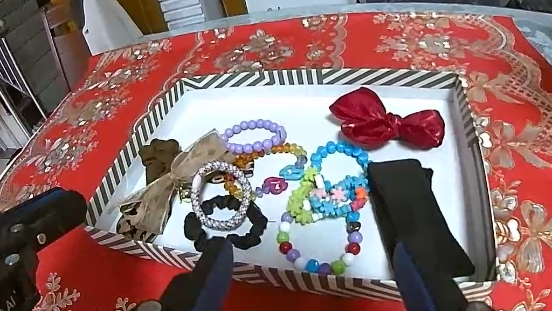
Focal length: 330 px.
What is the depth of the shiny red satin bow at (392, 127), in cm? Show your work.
Actual size: about 11.1 cm
Opposite edges: (329, 107), (441, 143)
Size in the image = sqrt((441 - 329)^2 + (143 - 107)^2) = 118 px
Depth = focal length * actual size / size in the image = 330 * 11.1 / 118 = 31.0 cm
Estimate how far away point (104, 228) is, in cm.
26.6
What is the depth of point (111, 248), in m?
0.259
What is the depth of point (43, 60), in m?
2.060
